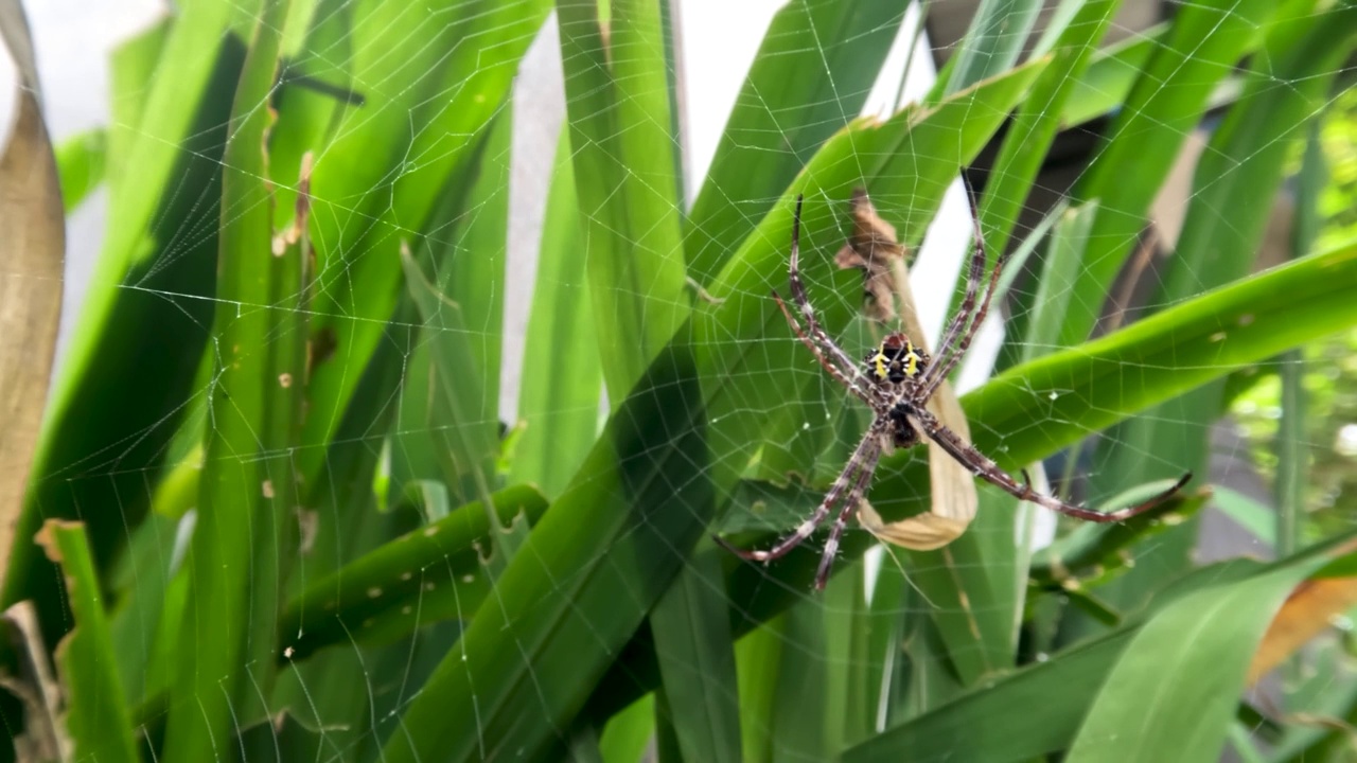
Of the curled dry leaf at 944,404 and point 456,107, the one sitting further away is the curled dry leaf at 944,404.
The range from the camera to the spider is 12.3 centimeters.
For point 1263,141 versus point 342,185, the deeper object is point 1263,141.
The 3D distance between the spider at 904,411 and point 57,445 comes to 9.5 centimeters.
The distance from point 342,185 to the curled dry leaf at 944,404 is 7.2 centimeters.
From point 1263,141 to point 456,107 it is 9.6 centimeters.
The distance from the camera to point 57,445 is 7.1 centimeters.
